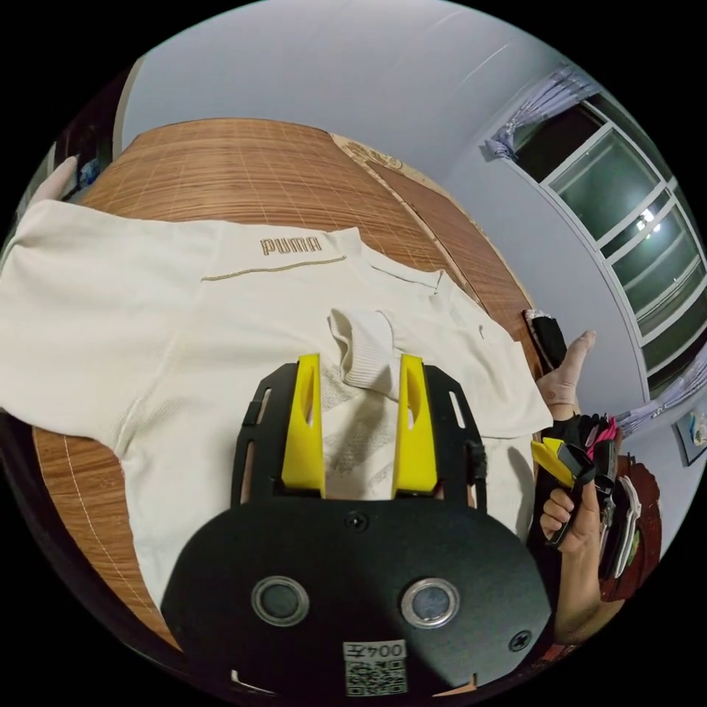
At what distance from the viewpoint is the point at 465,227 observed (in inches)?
31.36

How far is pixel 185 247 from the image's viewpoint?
0.551 feet

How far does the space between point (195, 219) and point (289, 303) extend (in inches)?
7.93

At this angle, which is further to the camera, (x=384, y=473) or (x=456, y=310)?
(x=456, y=310)

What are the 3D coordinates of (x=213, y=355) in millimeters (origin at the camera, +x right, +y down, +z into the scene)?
(-126, -4, 160)

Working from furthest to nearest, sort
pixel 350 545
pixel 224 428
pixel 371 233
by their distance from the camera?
pixel 371 233 → pixel 224 428 → pixel 350 545

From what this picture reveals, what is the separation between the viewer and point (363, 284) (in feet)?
0.92

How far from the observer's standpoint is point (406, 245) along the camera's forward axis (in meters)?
0.39

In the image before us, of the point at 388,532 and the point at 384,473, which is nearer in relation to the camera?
the point at 388,532

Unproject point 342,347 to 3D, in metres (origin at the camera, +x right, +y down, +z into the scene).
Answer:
(-0.014, -0.013, 0.219)

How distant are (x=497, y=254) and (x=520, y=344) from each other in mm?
800

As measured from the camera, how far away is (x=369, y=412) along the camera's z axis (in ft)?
0.68

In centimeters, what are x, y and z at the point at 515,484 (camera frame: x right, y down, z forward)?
(29.7, 23.0, 27.3)

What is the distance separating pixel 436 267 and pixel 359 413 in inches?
14.91

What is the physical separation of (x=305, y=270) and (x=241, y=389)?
0.16 m

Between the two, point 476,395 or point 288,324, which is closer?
point 288,324

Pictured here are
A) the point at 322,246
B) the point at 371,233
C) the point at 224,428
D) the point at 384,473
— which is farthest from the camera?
the point at 371,233

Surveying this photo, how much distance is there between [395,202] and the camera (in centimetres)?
49.6

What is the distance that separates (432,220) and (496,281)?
332 millimetres

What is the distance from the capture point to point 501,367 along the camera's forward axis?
37.2cm

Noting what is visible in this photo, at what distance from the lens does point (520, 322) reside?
24.23 inches

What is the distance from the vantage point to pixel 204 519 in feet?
0.35

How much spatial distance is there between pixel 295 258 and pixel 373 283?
0.12 m
